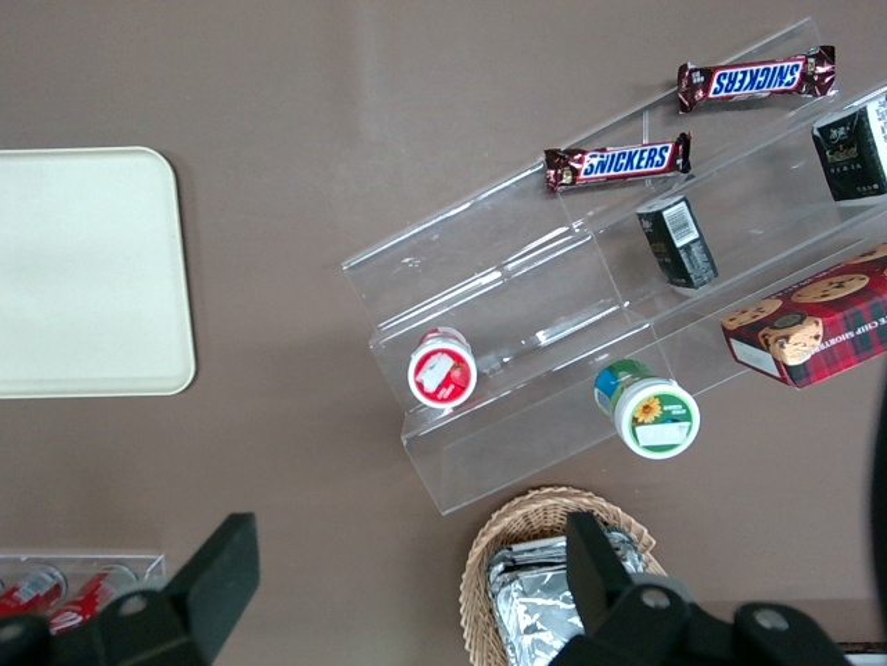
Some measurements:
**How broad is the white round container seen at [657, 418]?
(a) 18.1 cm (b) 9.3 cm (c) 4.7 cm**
c

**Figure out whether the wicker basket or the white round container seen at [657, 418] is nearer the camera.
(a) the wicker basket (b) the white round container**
b

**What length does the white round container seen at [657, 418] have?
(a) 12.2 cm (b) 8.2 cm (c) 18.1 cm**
b

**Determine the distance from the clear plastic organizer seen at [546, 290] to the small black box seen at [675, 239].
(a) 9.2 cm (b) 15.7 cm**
b

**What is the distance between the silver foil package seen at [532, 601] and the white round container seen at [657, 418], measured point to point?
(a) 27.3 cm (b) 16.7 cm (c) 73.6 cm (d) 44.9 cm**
a

